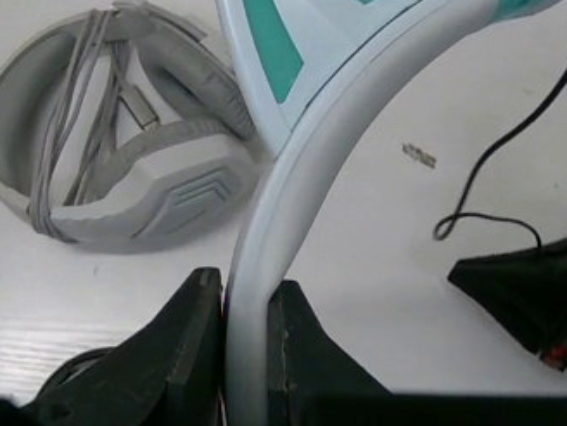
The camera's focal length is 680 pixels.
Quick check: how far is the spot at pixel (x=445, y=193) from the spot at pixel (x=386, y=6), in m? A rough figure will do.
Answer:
Approx. 0.43m.
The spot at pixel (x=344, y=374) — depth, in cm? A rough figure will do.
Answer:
Approx. 9cm.
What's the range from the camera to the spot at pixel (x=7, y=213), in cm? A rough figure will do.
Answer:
Approx. 54cm.
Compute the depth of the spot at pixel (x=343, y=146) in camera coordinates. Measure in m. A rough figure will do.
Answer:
Approx. 0.14m.
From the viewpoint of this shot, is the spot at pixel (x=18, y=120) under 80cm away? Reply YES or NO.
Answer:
YES.
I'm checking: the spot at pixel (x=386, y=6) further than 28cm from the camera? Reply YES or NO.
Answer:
NO.
